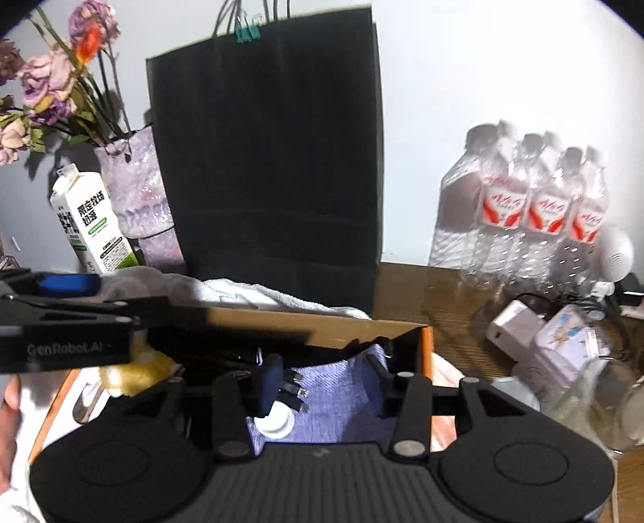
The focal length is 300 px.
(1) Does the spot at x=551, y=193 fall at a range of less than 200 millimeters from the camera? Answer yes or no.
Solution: no
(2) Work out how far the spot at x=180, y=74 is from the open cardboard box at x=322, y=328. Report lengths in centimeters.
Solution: 29.8 centimeters
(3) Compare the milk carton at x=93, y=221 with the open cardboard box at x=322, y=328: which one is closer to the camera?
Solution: the open cardboard box
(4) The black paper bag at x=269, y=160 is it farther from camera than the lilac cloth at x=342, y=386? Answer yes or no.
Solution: yes
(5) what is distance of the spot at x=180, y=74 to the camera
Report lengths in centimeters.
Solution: 22.6 centimeters
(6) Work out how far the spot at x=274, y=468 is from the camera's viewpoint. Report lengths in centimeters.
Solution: 5.0 centimeters
